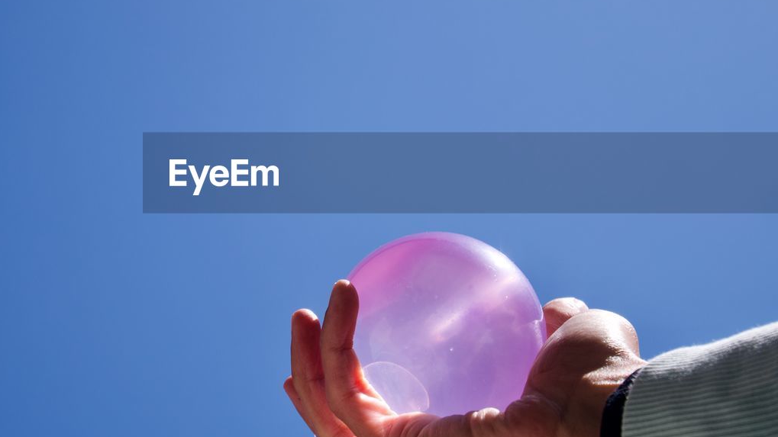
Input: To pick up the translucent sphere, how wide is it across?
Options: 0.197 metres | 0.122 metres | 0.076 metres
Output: 0.076 metres
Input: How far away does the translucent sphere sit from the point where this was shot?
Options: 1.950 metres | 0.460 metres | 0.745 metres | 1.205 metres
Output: 0.460 metres
